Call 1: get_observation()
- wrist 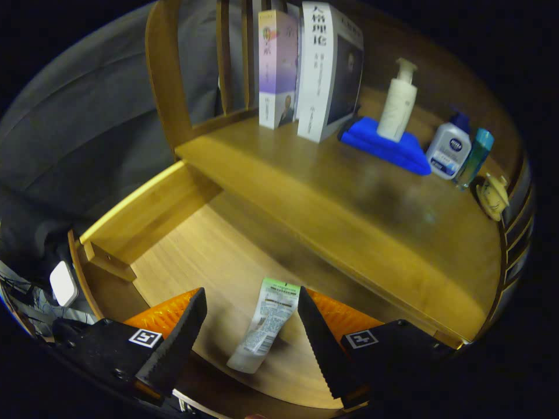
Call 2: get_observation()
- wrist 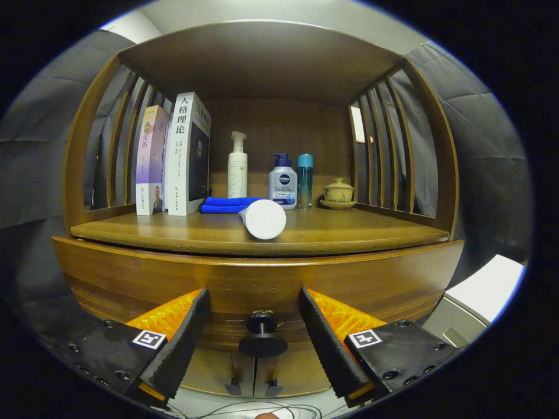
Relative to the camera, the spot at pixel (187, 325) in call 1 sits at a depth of 0.08 metres.
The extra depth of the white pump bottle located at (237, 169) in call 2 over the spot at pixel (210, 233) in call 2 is 0.20 metres.
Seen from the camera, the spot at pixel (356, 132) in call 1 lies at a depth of 0.23 metres.
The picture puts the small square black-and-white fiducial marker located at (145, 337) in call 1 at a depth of 0.05 metres.
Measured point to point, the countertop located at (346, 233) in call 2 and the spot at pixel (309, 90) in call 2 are 0.46 metres apart.
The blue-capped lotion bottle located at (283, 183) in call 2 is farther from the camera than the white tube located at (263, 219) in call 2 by 0.23 metres.
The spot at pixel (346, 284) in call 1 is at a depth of 0.22 metres.
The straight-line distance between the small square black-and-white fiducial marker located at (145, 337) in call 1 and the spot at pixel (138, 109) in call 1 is 0.76 metres.
